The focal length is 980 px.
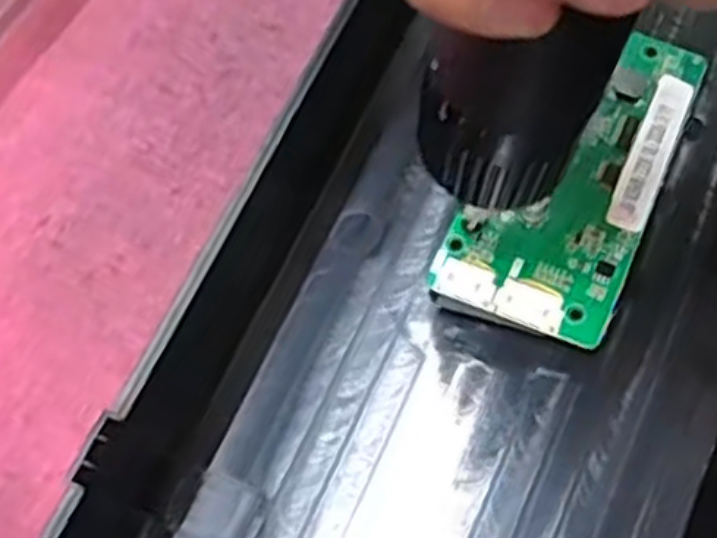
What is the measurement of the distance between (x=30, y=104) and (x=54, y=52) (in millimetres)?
19

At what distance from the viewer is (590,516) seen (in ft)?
0.773

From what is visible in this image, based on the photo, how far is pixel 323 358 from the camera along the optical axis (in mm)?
259

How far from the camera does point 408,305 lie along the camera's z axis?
0.263m

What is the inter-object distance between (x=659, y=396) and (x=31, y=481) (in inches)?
6.19

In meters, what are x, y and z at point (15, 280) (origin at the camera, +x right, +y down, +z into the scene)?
(-0.086, 0.004, 0.281)

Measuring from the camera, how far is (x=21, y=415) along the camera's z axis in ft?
0.882

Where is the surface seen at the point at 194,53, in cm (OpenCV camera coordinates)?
(-4.4, -6.1, 30.4)

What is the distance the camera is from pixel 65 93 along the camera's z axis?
0.999ft

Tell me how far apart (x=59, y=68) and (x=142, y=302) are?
0.079 meters

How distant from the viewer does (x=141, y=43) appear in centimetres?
31.0

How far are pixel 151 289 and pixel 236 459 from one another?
53 millimetres

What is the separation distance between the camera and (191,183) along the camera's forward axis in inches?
11.36

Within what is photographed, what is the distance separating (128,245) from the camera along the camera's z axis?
28.3cm

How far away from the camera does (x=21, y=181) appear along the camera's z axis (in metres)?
0.293

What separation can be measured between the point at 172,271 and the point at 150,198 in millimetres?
24

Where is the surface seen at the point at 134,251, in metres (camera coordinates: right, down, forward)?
(-0.057, -0.004, 0.281)
